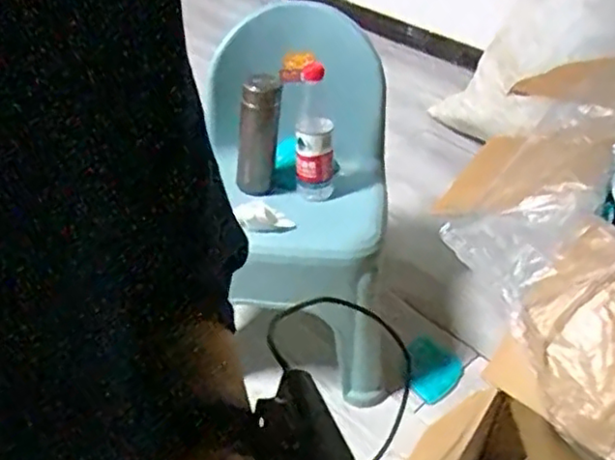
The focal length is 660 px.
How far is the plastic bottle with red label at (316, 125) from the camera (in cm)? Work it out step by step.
Opposite edges: (315, 60), (315, 201)
Real size ≈ 23.2 cm
Size in pixels = 201 - 60 = 141 px
Depth = focal length × real size / size in pixels = 660 × 23.2 / 141 = 108.6 cm
